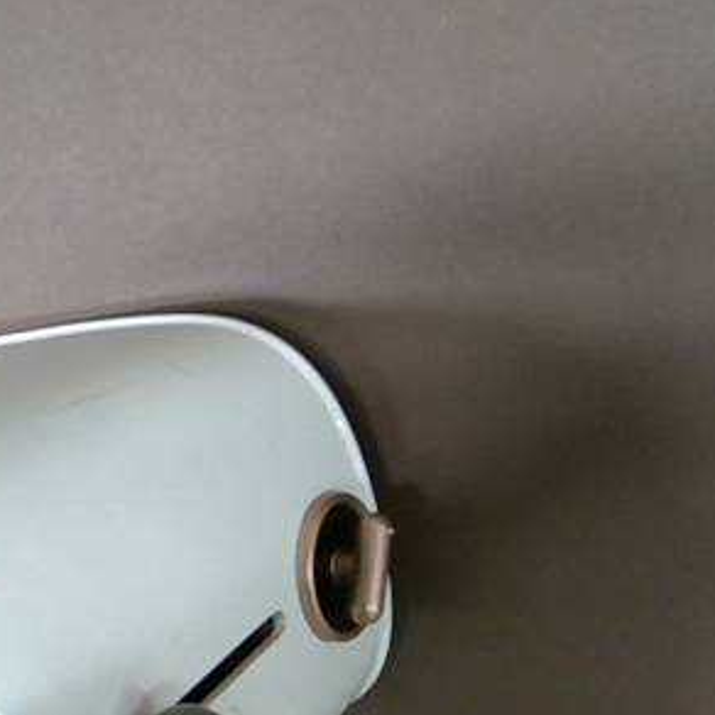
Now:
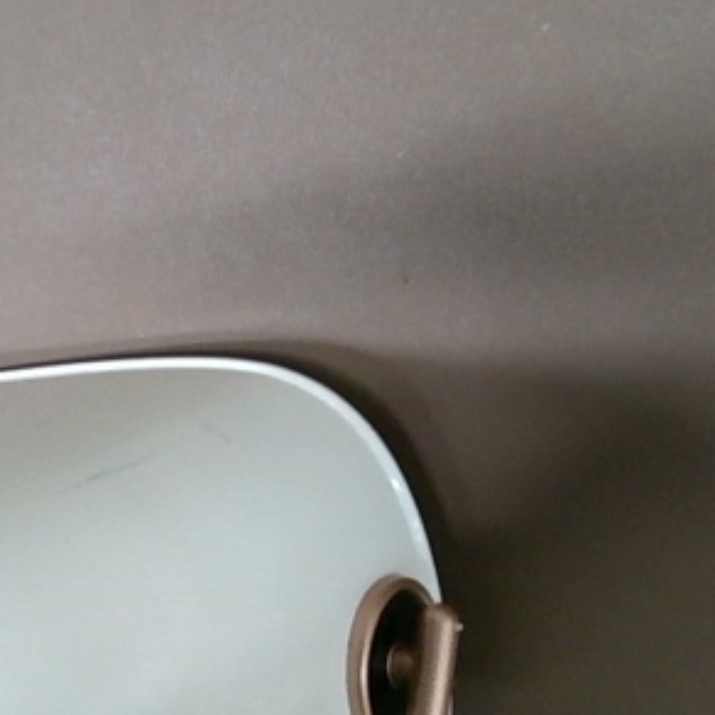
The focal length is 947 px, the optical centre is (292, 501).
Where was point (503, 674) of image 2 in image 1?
[437, 586]
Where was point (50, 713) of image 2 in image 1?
[49, 577]
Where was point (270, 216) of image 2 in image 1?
[221, 190]
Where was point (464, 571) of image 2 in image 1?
[399, 496]
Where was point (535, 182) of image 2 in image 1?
[441, 152]
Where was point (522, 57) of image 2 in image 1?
[426, 47]
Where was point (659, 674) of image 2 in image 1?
[567, 574]
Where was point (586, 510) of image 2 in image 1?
[499, 433]
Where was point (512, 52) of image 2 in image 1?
[418, 43]
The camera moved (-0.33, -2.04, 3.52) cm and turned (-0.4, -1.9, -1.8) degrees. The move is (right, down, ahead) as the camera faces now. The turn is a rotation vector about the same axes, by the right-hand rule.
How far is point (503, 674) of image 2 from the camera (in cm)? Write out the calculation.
In image 1: (437, 586)
Lens distortion: small
Without the rotation = (437, 586) rotated by (0.4, 1.9, 1.8) degrees = (467, 585)
Shift in y = 585 - 674 = -89 px
Pixels from centre = 585 - 501 = 84 px
Depth = (focal length * move down - pixels from centre * move ahead) / shift = (947 * (-2.04) - 84 * 3.52) / (-89) = (-1931.88 - 295.68) / (-89) = -2227.56 / (-89) = 25.0 cm
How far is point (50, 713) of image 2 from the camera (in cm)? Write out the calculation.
In image 1: (49, 577)
Lens distortion: small
Without the rotation = (49, 577) rotated by (0.4, 1.9, 1.8) degrees = (80, 563)
Shift in y = 563 - 713 = -150 px
Pixels from centre = 563 - 501 = 62 px
Depth = (focal length * move down - pixels from centre * move ahead) / shift = (947 * (-2.04) - 62 * 3.52) / (-150) = (-1931.88 - 218.24) / (-150) = -2150.12 / (-150) = 14.3 cm
